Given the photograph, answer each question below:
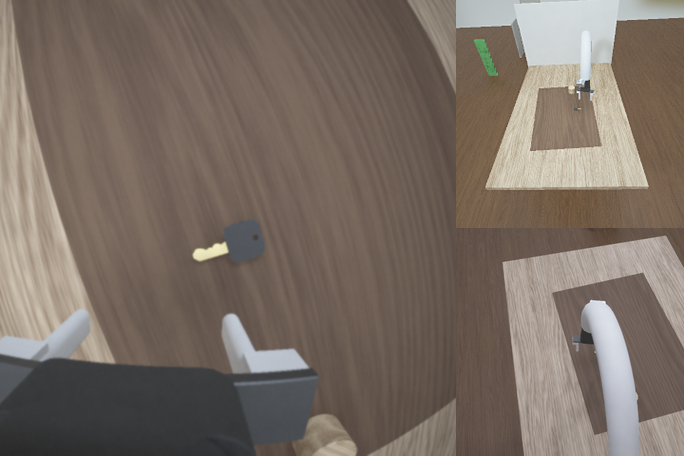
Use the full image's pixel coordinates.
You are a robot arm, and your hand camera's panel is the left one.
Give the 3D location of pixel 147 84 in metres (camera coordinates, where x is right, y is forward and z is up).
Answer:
(-0.053, 0.193, 0.102)

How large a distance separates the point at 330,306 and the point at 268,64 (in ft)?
0.603

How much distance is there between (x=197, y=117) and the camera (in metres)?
0.198

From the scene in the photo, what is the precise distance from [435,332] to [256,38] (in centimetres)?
29.7

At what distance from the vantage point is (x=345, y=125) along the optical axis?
0.698 feet

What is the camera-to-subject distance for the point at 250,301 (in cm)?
20.8

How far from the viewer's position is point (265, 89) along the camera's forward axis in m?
0.204

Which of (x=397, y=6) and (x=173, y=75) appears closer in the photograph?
(x=173, y=75)

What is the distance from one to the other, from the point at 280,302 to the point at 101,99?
0.631ft

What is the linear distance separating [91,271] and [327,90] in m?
0.218

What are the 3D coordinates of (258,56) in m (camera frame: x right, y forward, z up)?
(0.027, 0.202, 0.126)

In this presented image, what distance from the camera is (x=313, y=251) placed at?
0.212 metres

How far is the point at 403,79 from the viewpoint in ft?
0.722

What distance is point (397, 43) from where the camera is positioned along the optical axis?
0.719 feet

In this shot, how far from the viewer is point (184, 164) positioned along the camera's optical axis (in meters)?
0.198
